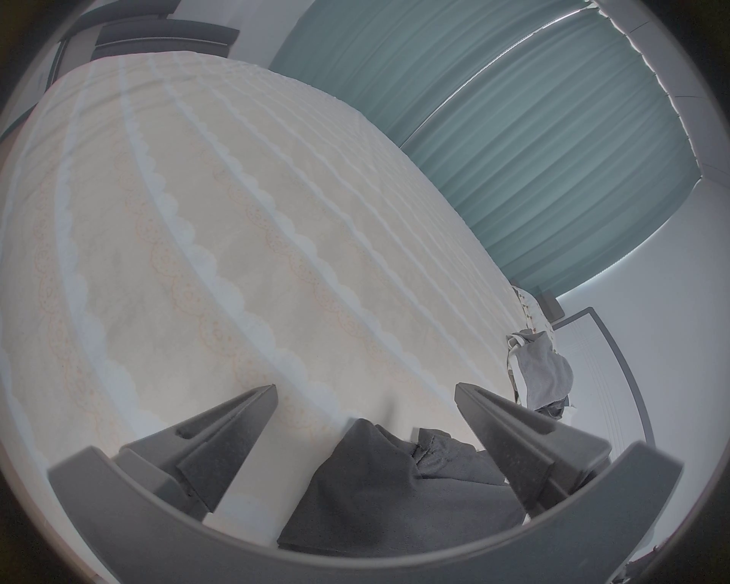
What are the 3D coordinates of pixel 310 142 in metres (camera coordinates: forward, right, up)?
(0.273, -0.089, 0.250)

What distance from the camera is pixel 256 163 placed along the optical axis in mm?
170

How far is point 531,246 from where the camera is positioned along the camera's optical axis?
119.4 cm

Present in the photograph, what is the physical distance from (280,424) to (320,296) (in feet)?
0.297

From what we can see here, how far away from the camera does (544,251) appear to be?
3.798 ft

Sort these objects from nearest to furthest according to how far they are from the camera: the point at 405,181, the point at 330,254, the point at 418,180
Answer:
the point at 330,254
the point at 405,181
the point at 418,180

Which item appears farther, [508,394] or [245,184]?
[508,394]

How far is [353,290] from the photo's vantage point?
0.173 m

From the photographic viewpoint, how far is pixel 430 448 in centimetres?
11.6

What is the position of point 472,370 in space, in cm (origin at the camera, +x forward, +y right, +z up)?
(24.5, 15.3, -10.9)

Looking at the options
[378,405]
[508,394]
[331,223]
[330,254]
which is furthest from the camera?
[508,394]

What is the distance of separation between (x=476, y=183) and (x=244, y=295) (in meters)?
1.561

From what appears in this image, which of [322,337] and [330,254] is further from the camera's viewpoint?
[330,254]

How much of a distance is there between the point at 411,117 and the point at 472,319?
1.497 meters

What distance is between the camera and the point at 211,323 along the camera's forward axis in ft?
0.297

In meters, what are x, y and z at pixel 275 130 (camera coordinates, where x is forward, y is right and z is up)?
(0.226, -0.131, 0.239)

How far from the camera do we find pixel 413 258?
0.932ft

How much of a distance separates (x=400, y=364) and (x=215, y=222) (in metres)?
0.186

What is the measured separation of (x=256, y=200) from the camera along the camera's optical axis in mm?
150

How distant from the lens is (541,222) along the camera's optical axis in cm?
107.4

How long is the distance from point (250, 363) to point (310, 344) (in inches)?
1.58

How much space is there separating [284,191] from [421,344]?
0.692 ft

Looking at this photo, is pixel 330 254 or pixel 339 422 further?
pixel 330 254
